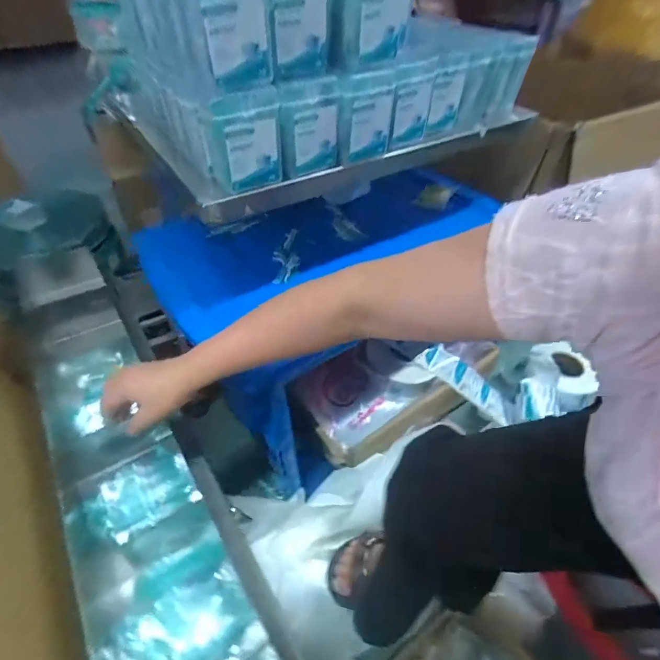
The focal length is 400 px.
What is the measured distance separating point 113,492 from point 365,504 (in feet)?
1.45

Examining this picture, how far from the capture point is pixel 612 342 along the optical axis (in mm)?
214

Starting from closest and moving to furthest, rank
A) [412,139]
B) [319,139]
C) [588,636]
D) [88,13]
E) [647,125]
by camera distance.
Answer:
[319,139], [412,139], [588,636], [88,13], [647,125]

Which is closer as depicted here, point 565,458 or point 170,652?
point 170,652

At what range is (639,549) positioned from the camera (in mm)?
268

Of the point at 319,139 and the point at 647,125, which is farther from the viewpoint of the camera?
the point at 647,125

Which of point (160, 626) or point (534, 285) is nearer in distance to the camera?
point (534, 285)

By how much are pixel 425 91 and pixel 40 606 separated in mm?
779

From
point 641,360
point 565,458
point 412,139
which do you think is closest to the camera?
point 641,360

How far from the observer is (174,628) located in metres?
0.39

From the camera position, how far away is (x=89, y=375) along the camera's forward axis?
628 millimetres

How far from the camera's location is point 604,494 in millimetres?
290

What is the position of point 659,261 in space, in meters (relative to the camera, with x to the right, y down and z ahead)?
(0.155, -0.032, 0.186)

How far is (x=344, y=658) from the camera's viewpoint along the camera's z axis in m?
0.61

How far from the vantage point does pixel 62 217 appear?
1.24m

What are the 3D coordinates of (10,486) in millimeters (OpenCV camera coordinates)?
(-405, 198, 503)

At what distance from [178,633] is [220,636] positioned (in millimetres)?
41

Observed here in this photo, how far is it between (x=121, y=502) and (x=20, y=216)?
100.1cm

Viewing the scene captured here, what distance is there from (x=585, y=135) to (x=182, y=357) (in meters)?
0.92

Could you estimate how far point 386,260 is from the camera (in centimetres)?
35.0

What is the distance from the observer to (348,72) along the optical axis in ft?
1.50

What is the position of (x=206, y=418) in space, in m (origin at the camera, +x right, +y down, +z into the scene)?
(-0.274, 0.196, 0.883)

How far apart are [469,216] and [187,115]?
1.947 feet
